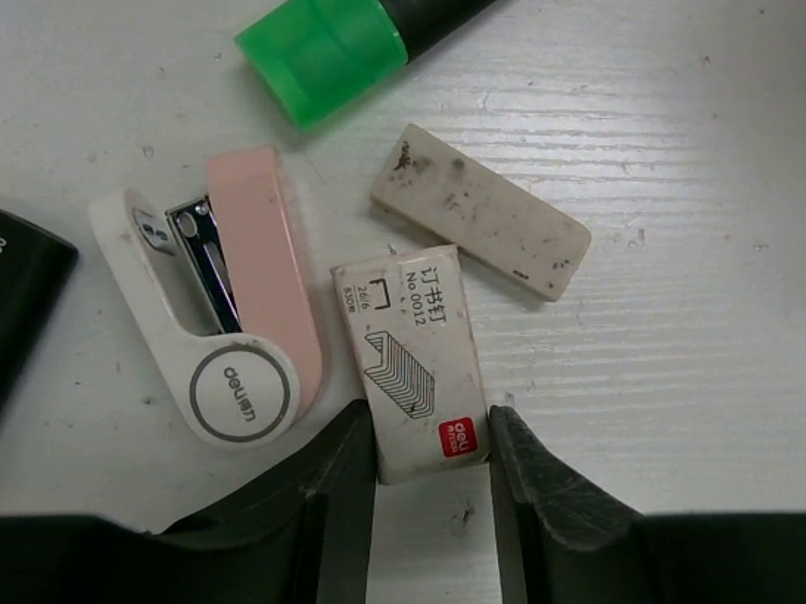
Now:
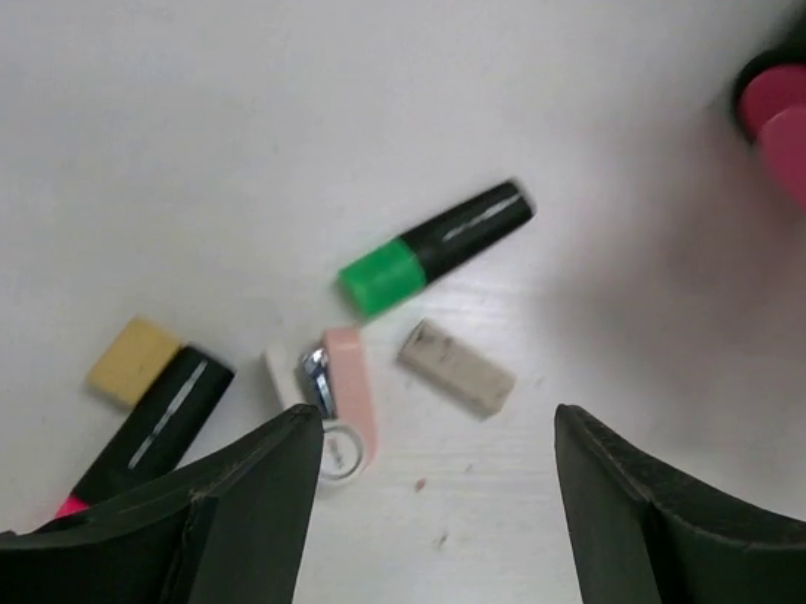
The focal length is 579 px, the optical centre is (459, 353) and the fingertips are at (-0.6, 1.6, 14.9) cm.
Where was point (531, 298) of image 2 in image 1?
[625, 72]
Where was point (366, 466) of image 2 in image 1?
[301, 413]
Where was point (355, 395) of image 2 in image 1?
[273, 282]
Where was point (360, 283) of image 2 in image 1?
[279, 64]
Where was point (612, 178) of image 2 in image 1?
out of view
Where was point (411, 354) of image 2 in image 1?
[389, 195]
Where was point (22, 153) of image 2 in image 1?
out of view
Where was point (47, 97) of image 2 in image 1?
out of view
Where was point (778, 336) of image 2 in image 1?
out of view
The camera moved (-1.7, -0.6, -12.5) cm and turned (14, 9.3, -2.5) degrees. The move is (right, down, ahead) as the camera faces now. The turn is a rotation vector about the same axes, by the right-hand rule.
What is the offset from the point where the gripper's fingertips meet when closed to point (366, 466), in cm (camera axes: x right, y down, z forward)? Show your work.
In image 1: (301, 413)
Lens distortion: small
Corrected for the turn = (301, 413) rotated by (-14, -9.3, 2.5) degrees = (175, 562)
Parallax in x = 175 - 366 = -191 px
Pixels from centre = 175 - 459 = -284 px
Depth = (focal length * move right - pixels from centre * move ahead) / parallax = (579 * (-1.7) - (-284) * (-12.5)) / (-191) = (-984.3 - 3550) / (-191) = -4534.3 / (-191) = 23.7 cm
Right of the camera = (x - centre x) * depth / focal length = (366 - 459) * 23.7 / 579 = -3.8 cm
Down from the camera = (y - centre y) * depth / focal length = (466 - 353) * 23.7 / 579 = 4.6 cm
Offset = (right, down, depth) - fingertips = (-3.8, 4.6, 23.7) - (-0.6, 1.6, 14.9) = (-3.2, 3.0, 8.8) cm
If I closed now, would that point be between the fingertips? no
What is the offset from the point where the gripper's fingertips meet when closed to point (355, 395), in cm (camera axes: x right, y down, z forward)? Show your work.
In image 1: (273, 282)
Lens distortion: small
Corrected for the turn = (273, 282) rotated by (-14, -9.3, 2.5) degrees = (163, 414)
Parallax in x = 163 - 355 = -192 px
Pixels from centre = 163 - 459 = -296 px
Depth = (focal length * move right - pixels from centre * move ahead) / parallax = (579 * (-1.7) - (-296) * (-12.5)) / (-192) = (-984.3 - 3700) / (-192) = -4684.3 / (-192) = 24.4 cm
Right of the camera = (x - centre x) * depth / focal length = (355 - 459) * 24.4 / 579 = -4.4 cm
Down from the camera = (y - centre y) * depth / focal length = (395 - 353) * 24.4 / 579 = 1.8 cm
Offset = (right, down, depth) - fingertips = (-4.4, 1.8, 24.4) - (-0.6, 1.6, 14.9) = (-3.8, 0.2, 9.5) cm
If I closed now, would that point be between the fingertips? no
